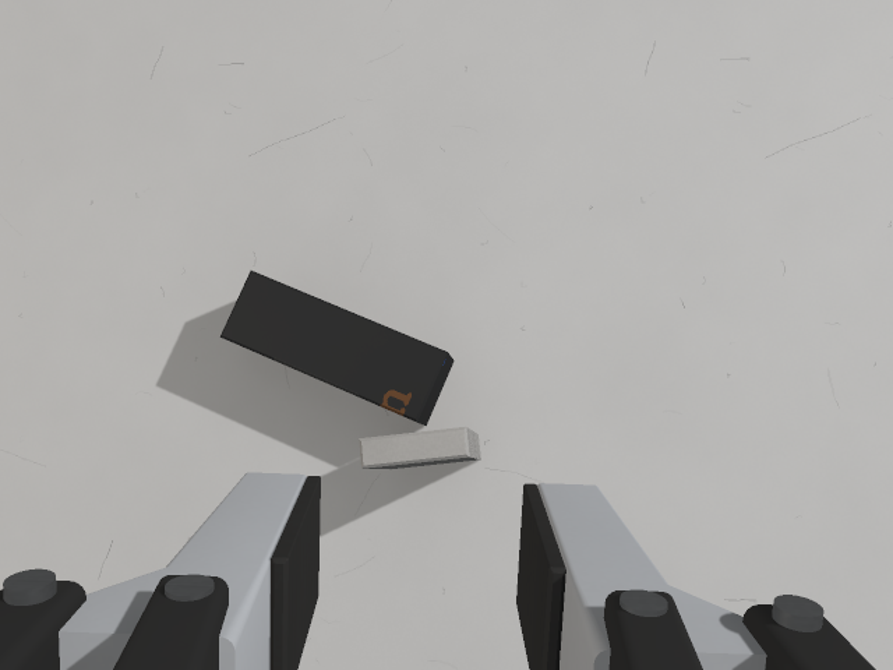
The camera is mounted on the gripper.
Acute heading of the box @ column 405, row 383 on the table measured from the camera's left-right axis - 23°
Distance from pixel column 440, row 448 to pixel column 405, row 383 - 37 mm
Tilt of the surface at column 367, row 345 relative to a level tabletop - 0°
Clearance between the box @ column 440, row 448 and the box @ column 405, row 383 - 5 mm
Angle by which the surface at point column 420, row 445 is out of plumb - 90°
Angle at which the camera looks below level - 79°
